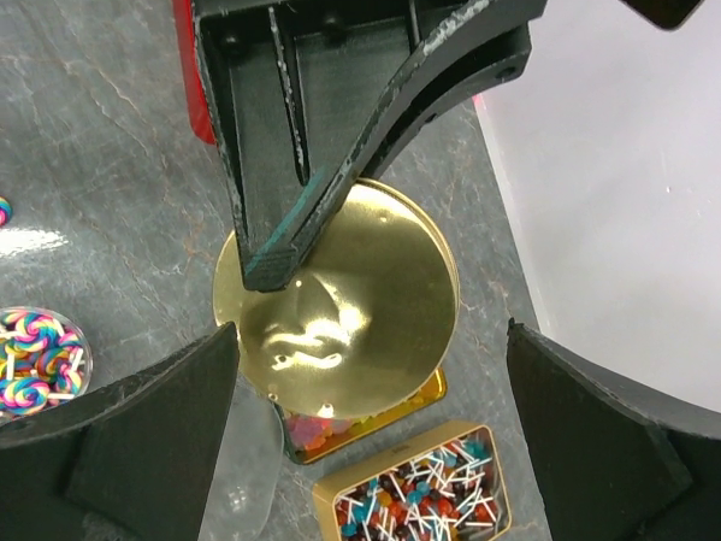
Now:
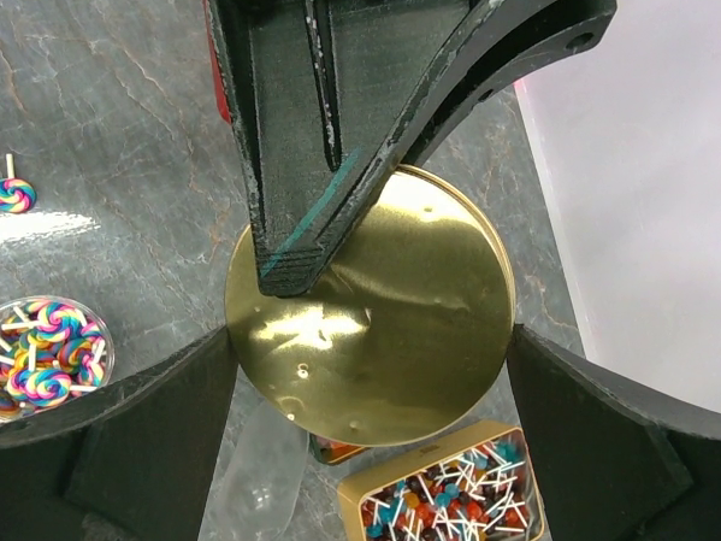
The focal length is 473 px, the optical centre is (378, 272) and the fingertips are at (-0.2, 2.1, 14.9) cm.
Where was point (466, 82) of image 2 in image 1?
[411, 110]
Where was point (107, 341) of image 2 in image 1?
[85, 350]
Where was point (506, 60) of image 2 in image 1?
[444, 91]
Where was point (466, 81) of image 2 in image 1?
[410, 109]
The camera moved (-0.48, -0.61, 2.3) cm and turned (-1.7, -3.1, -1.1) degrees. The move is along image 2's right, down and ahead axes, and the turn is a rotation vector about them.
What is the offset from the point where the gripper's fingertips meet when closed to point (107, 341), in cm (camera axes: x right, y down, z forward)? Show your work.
Match in image 1: (85, 350)
Lens distortion: small
Without the rotation = (85, 350) rotated by (1.7, 3.1, 1.1) degrees = (119, 328)
Parallax in y = 328 - 341 = -13 px
Pixels from centre = 328 - 272 = 56 px
Depth = (focal length * move down - pixels from centre * move ahead) / parallax = (473 * (-0.61) - 56 * 2.3) / (-13) = (-288.53 - 128.8) / (-13) = -417.33 / (-13) = 32.1 cm
Right of the camera ~ -18.5 cm
Down from the camera ~ 4.8 cm
Offset = (right, down, depth) - fingertips = (-18.5, 4.8, 32.1) - (-0.2, 2.1, 14.9) = (-18.3, 2.7, 17.2) cm
Between the fingers? no
